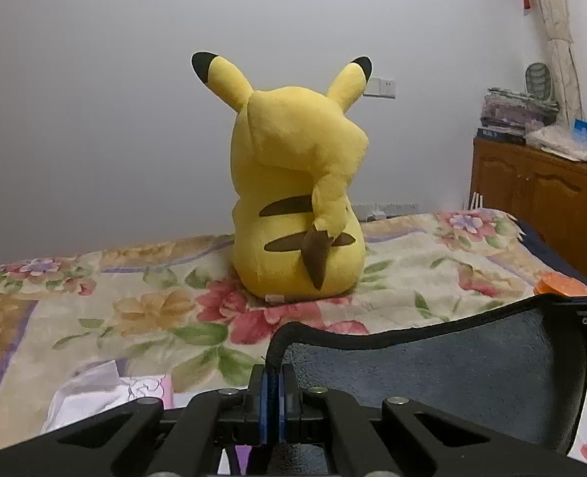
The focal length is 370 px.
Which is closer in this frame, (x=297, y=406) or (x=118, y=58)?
(x=297, y=406)

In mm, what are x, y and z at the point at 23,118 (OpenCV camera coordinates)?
(-1136, -566, 1214)

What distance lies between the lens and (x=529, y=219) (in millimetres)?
1477

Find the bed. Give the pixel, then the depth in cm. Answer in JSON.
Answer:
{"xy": [24, 321], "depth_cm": 49.3}

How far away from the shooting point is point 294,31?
1423 mm

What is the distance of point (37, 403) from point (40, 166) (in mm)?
1347

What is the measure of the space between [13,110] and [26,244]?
629 millimetres

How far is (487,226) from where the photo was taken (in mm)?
970

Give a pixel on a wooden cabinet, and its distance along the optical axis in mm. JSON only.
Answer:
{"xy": [570, 203], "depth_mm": 1217}

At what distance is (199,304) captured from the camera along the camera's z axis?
0.613m

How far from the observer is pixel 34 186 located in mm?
1325

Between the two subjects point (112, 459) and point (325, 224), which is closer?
point (112, 459)

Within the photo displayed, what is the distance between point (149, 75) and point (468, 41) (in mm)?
1569

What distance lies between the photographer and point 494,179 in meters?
1.688

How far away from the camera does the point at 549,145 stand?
1.320 m

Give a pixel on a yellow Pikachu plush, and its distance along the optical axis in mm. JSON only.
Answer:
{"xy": [297, 183], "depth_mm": 583}

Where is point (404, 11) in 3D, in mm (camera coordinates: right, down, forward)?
(538, -1122, 1490)

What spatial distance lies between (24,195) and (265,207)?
1354 millimetres

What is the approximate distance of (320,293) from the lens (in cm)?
60.7

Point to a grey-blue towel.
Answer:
(445,367)

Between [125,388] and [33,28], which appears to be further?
[33,28]
